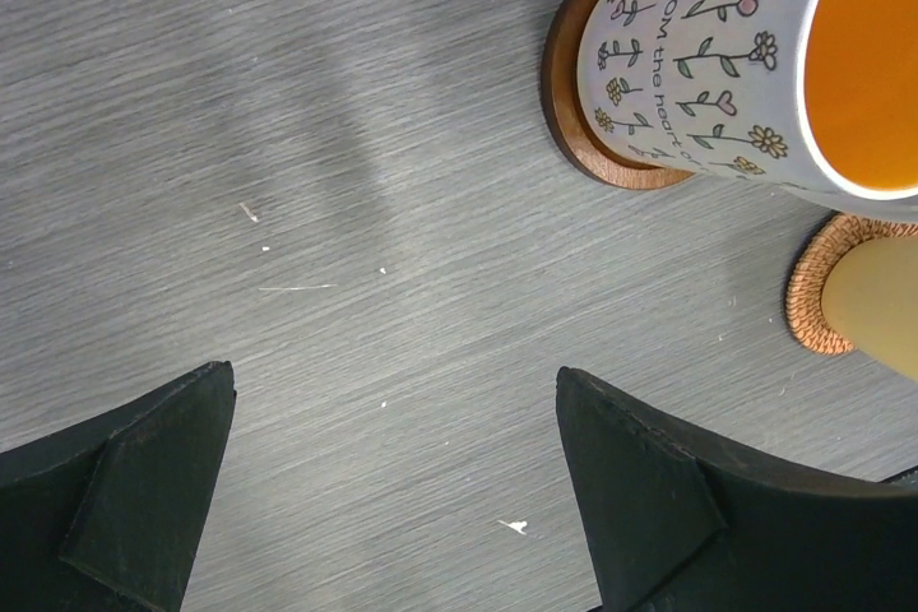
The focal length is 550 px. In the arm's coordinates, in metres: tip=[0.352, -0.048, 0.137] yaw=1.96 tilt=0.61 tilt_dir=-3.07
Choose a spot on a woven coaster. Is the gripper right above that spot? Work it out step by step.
Woven coaster: at (847, 230)
Spot straight below the gripper: (343, 273)
Offset right in the picture ~ 0.285 m
Offset up in the picture ~ 0.013 m
Picture right, in the arm's axes = (cos(yaw), sin(yaw)) = (cos(1.96), sin(1.96)) = (-0.379, 0.925)
Picture up, in the arm's axes = (-sin(yaw), cos(yaw)) = (-0.925, -0.379)
Move = offset right * picture right + offset up * picture up = 0.285 * (-0.379, 0.925) + 0.013 * (-0.925, -0.379) = (-0.120, 0.259) m
Target = tip + move = (0.352, -0.048) + (-0.120, 0.259) = (0.232, 0.211) m
Distance to move = sqrt((-0.120)**2 + 0.259**2) = 0.285 m
Lined up (within 0.02 m)? 0.285 >= 0.02, so no
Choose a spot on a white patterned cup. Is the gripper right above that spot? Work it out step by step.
White patterned cup: at (690, 70)
Spot straight below the gripper: (343, 273)
Offset right in the picture ~ 0.102 m
Offset up in the picture ~ 0.082 m
Picture right, in the arm's axes = (cos(yaw), sin(yaw)) = (cos(1.96), sin(1.96)) = (-0.379, 0.925)
Picture up, in the arm's axes = (-sin(yaw), cos(yaw)) = (-0.925, -0.379)
Move = offset right * picture right + offset up * picture up = 0.102 * (-0.379, 0.925) + 0.082 * (-0.925, -0.379) = (-0.115, 0.063) m
Target = tip + move = (0.352, -0.048) + (-0.115, 0.063) = (0.237, 0.015) m
Distance to move = sqrt((-0.115)**2 + 0.063**2) = 0.131 m
Lined up (within 0.02 m)? 0.131 >= 0.02, so no
